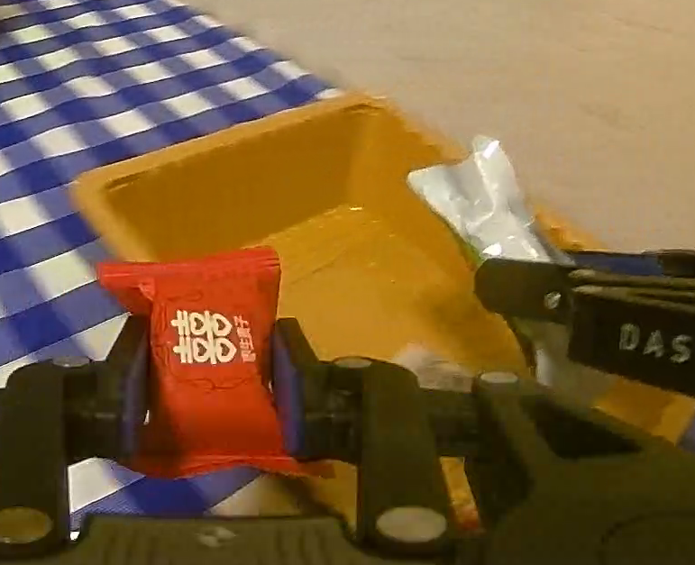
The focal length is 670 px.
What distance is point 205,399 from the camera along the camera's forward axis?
134 millimetres

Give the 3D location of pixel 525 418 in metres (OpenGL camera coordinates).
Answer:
(0.025, -0.019, -0.091)

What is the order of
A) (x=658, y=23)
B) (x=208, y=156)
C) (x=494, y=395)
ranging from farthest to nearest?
(x=658, y=23) → (x=208, y=156) → (x=494, y=395)

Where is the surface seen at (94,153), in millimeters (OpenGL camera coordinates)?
(-165, 83, -414)

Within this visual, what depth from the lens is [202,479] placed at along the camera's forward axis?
27.3 centimetres

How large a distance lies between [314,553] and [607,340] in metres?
0.118

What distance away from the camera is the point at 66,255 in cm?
34.4

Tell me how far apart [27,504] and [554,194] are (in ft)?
1.462

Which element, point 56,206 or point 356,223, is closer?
point 56,206

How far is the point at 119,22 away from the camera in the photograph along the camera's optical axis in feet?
1.820

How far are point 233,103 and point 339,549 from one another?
1.540 feet

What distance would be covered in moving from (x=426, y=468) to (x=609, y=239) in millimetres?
411

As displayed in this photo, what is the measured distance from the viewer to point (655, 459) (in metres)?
0.076

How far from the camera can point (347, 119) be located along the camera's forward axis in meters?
0.400

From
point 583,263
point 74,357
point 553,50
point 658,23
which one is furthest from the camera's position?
point 553,50

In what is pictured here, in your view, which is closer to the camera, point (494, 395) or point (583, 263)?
point (494, 395)

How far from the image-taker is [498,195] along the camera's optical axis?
0.242m

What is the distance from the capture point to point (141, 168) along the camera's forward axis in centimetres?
31.0

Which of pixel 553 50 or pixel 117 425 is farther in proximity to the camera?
pixel 553 50

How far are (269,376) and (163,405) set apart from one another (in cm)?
2.3

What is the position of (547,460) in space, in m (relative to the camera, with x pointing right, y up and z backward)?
(0.025, -0.022, -0.078)

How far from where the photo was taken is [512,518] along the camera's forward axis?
68 millimetres

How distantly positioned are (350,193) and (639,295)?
0.943ft
